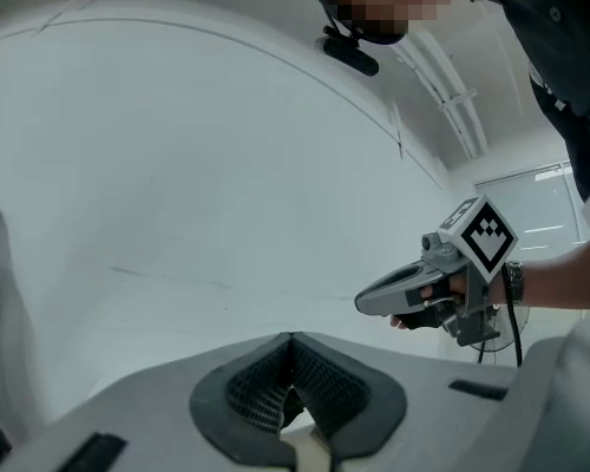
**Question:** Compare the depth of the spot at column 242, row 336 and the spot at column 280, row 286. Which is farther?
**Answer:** spot at column 280, row 286

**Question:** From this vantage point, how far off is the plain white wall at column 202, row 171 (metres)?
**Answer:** 0.493

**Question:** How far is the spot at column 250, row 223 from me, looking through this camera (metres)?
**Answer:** 0.543

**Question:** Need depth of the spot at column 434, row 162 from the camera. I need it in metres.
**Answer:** 1.688

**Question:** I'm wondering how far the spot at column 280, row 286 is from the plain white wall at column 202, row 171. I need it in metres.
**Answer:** 0.436

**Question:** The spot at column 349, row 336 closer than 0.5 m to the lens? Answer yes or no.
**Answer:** No.

